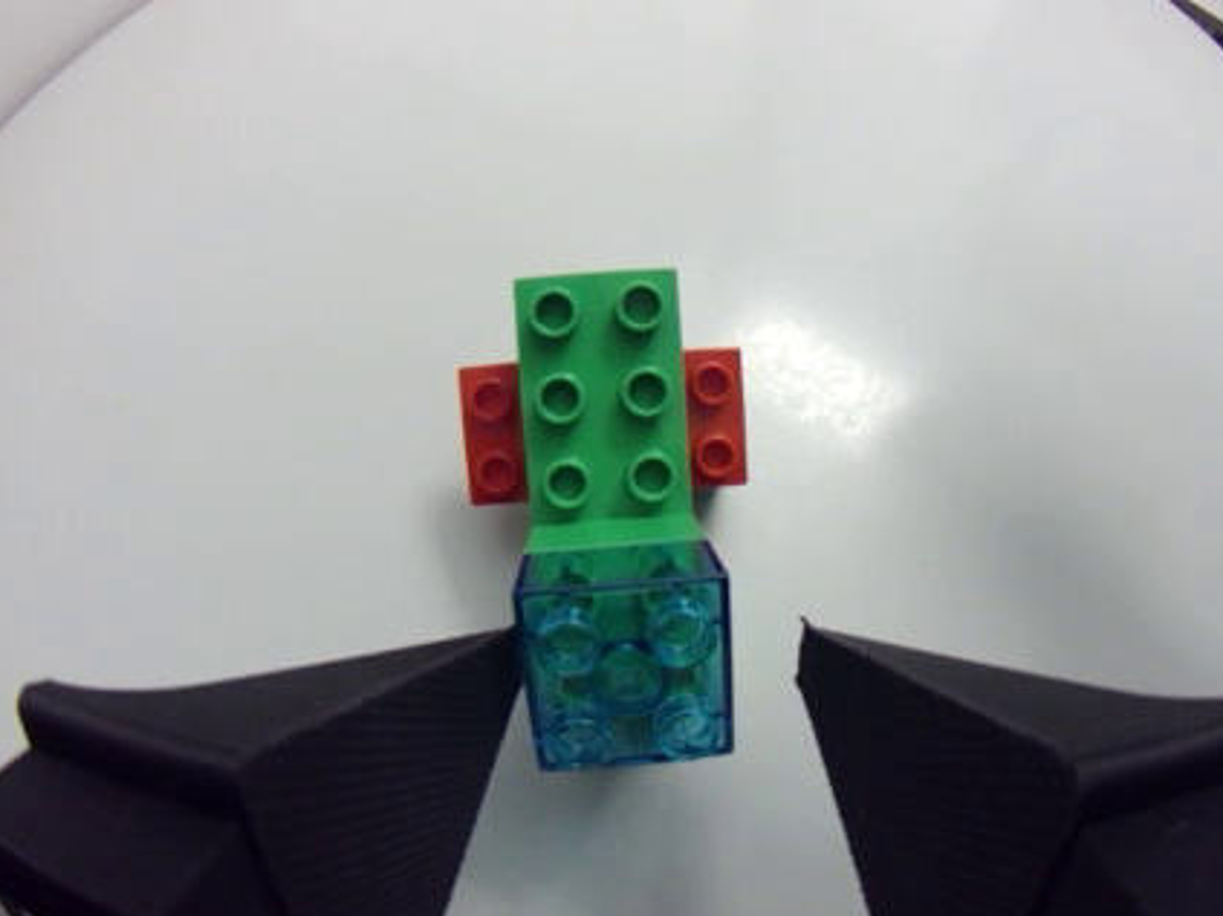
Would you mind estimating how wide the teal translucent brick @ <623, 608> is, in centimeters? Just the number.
3.1

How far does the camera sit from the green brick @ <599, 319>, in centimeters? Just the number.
11.7

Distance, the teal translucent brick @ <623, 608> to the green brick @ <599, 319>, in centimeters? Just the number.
5.2

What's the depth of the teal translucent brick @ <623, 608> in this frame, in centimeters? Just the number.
9.7

